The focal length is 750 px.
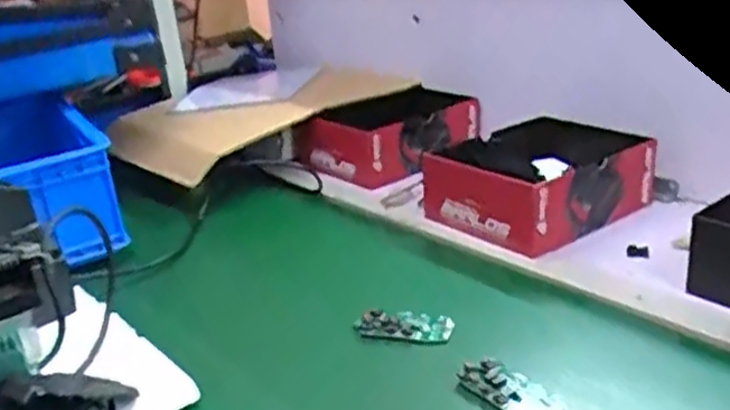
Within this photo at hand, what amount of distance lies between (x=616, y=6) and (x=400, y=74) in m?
0.439

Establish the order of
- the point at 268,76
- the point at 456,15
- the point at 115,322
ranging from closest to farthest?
the point at 115,322 < the point at 456,15 < the point at 268,76

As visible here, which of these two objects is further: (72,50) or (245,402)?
(72,50)

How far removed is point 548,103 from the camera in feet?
4.801

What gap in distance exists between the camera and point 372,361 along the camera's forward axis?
2.423 feet

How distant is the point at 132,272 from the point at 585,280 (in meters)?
0.505

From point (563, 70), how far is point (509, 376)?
917 millimetres

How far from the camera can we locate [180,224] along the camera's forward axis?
1040 millimetres

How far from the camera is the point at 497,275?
0.919 m

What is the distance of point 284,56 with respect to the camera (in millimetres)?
1649

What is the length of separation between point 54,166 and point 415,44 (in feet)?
2.257

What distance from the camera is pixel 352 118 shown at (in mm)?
1197

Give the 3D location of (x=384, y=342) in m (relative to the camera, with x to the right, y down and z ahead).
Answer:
(0.019, 0.136, 0.744)

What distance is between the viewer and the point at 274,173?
110.9 cm

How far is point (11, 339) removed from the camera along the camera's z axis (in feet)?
2.031

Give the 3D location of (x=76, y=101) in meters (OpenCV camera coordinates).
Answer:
(-0.500, -0.180, 1.307)

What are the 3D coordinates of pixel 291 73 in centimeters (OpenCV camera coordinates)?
(-16.0, -28.8, 164.7)

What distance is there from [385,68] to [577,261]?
1.963 ft

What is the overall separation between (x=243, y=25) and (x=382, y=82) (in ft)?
2.211

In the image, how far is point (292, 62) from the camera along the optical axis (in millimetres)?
1660

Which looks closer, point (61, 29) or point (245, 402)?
point (245, 402)

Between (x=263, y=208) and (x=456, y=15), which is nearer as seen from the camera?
(x=263, y=208)

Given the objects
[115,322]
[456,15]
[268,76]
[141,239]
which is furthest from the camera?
[268,76]
